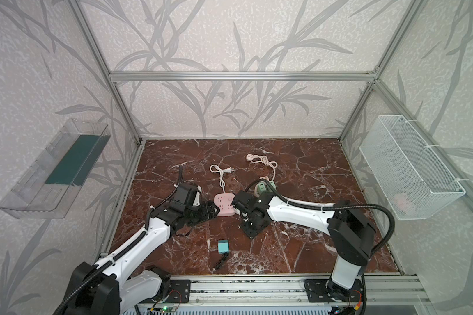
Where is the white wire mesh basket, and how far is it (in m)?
(421, 191), 0.626 m
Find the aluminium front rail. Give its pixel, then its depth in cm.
(385, 290), 76.9 cm
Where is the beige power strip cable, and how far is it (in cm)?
(253, 158), 112.6 cm
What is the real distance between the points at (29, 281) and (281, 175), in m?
0.99
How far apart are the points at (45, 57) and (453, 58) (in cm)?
126.3
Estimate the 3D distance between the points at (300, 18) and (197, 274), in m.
1.04
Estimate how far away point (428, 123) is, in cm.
74.4
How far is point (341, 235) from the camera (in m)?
0.46
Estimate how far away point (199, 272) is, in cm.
79.5
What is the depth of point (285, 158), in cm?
116.5
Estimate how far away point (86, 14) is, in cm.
79.1
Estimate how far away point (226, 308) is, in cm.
72.7
